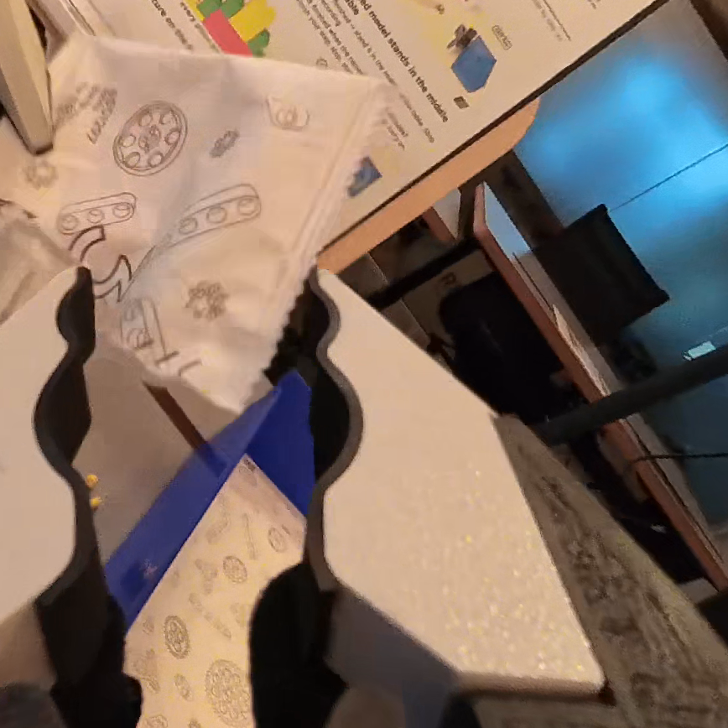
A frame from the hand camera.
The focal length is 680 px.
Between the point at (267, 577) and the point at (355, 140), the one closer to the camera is the point at (355, 140).
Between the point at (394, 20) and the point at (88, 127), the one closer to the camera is the point at (88, 127).
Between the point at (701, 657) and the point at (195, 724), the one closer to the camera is the point at (701, 657).
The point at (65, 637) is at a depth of 0.068 meters.
